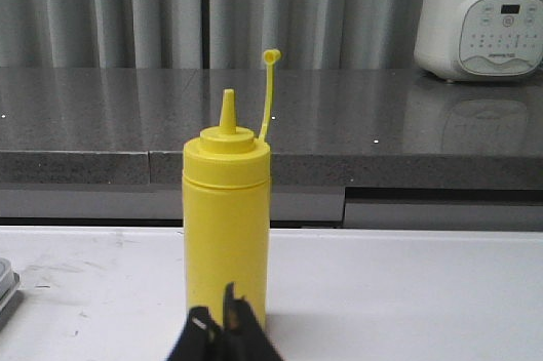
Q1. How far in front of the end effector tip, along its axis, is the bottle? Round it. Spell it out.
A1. twenty-one centimetres

